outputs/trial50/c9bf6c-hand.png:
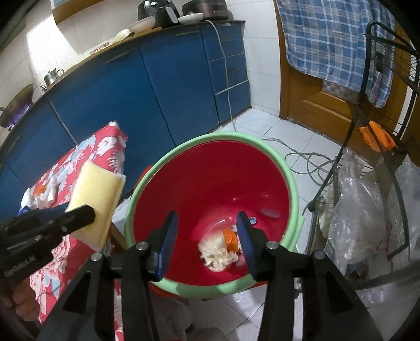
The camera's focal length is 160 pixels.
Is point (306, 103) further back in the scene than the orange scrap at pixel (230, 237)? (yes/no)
Yes.
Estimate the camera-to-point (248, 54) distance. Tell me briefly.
Somewhere near 93.5 cm.
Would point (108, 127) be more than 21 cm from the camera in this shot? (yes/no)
Yes.
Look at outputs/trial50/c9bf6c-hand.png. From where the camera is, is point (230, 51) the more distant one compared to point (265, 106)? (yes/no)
No.
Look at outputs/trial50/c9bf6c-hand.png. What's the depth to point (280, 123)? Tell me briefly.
The camera is 110.9 cm from point (280, 123).
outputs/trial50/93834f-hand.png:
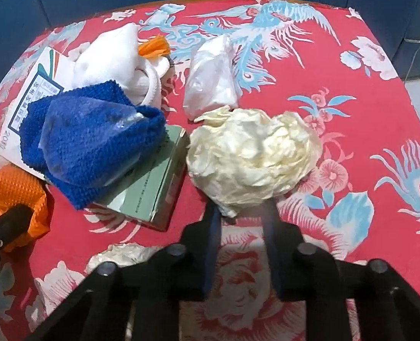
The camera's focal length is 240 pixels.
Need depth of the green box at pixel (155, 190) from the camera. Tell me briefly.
I'd say 11.5 cm.
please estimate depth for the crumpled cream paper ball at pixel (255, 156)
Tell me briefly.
10.0 cm from the camera.
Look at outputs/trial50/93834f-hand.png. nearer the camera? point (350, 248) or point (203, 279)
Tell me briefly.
Should be point (203, 279).
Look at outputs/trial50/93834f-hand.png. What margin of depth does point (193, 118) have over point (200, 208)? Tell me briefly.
Close to 2.3 cm.
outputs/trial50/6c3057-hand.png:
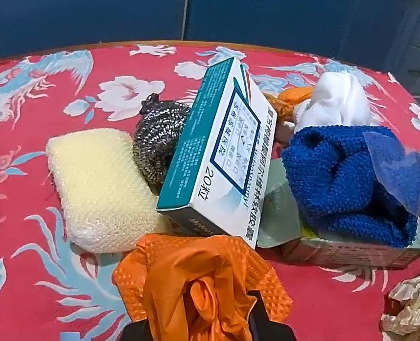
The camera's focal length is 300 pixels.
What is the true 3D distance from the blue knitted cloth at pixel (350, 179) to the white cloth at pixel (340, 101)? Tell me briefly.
~5.2 cm
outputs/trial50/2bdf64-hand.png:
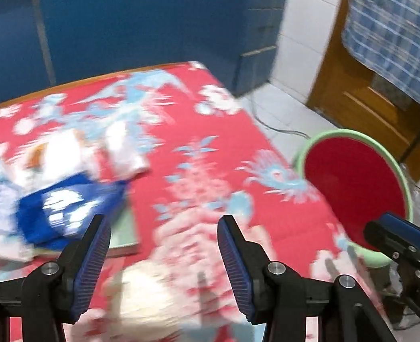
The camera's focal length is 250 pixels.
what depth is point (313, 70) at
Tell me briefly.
About 126.0 cm from the camera.
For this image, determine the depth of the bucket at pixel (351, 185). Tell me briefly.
It's 46.7 cm away.
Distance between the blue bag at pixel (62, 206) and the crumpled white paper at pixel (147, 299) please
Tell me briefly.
Around 8.9 cm.
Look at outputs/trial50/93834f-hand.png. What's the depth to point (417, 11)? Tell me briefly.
About 47.6 cm.
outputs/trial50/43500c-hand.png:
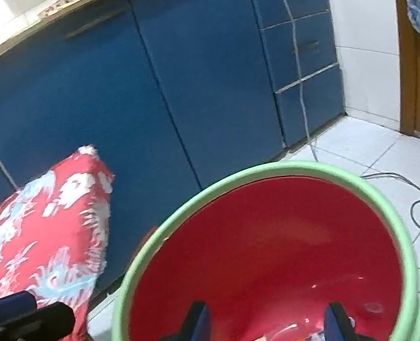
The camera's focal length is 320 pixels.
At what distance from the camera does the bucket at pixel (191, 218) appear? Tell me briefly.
Approximately 31.7 cm.
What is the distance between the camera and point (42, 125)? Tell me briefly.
Roughly 70.0 cm from the viewpoint.
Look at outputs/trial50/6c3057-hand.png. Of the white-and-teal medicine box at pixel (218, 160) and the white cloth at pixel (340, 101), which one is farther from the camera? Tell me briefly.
The white cloth sits farther back.
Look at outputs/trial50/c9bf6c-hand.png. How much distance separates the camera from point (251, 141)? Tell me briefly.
Around 23.7 cm.
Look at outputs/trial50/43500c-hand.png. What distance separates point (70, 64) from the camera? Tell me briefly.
Close to 69.3 cm.
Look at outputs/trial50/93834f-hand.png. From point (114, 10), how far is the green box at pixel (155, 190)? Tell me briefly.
About 33.3 cm, straight-line.
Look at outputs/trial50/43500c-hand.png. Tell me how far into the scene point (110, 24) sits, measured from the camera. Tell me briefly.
Point (110, 24) sits about 71.3 cm away.
